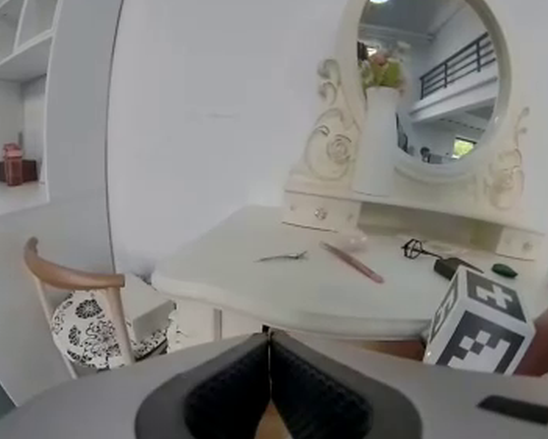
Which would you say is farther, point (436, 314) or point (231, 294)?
point (231, 294)

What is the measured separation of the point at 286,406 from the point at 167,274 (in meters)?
0.240

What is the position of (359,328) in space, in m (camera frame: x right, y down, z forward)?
(0.095, 0.120, 0.236)

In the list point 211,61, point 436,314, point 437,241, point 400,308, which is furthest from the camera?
point 211,61

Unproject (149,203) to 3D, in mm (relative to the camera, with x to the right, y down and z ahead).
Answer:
(-442, -57, 774)

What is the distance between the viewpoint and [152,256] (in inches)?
32.67

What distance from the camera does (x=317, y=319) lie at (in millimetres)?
239

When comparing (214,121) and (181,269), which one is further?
(214,121)

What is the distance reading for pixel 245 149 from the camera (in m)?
0.657

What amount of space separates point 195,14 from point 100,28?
35.6 cm

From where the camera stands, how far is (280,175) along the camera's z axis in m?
0.653

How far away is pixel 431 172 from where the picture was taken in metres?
0.552

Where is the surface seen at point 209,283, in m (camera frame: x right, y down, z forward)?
(-0.077, 0.077, 0.272)

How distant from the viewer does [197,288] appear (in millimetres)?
269

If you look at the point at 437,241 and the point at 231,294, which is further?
the point at 437,241

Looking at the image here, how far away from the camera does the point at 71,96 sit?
1.821 feet

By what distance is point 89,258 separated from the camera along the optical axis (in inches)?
29.36

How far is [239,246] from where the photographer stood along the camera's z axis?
387mm

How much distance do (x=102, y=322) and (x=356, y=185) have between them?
30.58 inches

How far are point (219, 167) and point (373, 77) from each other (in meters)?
0.477

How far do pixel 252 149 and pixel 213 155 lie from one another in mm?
125

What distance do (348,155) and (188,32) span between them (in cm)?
62.6

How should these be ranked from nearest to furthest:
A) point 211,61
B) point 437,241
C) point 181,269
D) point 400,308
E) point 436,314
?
point 436,314 → point 400,308 → point 181,269 → point 437,241 → point 211,61
